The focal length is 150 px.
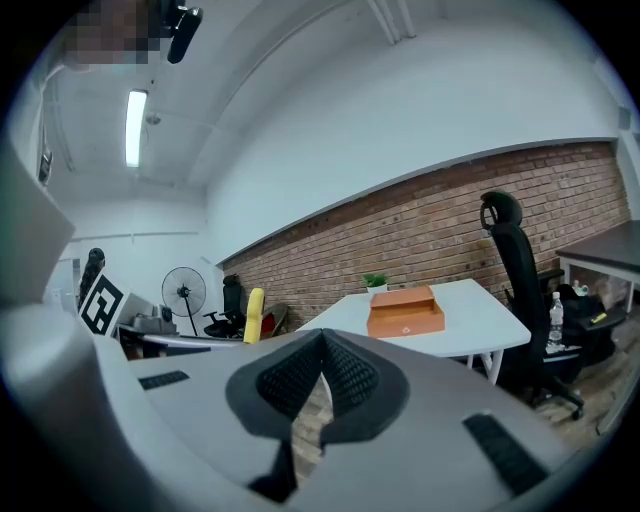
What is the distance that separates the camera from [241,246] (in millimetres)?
1940

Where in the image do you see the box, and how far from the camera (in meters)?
(405, 312), 0.528 meters

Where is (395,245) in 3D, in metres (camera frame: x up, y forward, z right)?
(0.063, 1.011, 0.521)

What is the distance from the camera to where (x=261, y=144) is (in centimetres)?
157.0

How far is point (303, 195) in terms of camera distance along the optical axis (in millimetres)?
1262

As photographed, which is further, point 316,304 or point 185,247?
point 185,247

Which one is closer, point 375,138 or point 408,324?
point 408,324

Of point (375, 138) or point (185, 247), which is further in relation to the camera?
point (185, 247)

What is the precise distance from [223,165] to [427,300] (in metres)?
3.35

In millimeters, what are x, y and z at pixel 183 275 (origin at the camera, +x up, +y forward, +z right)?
(-352, 1980, -2296)

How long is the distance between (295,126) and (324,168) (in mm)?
683

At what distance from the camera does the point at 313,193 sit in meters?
1.20

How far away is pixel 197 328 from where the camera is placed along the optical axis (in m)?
2.12

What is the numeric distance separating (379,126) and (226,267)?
3124 millimetres

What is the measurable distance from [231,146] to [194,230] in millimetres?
1756

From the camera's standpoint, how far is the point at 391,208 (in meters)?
1.00

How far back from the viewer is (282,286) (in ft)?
5.65

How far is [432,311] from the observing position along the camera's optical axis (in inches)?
18.76
